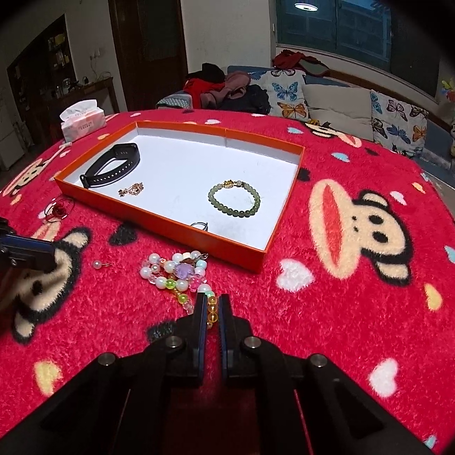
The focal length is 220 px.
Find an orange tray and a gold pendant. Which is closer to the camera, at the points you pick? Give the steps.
Orange tray: pixel (153, 217), depth: about 17.7 cm
Gold pendant: pixel (131, 189), depth: about 24.9 cm
Comparison: 17.7 < 24.9
Closer to the camera: orange tray
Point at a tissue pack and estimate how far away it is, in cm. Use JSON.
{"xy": [82, 121], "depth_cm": 41.1}
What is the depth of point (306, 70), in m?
1.22
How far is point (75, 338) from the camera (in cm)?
13.3
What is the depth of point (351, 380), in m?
0.05
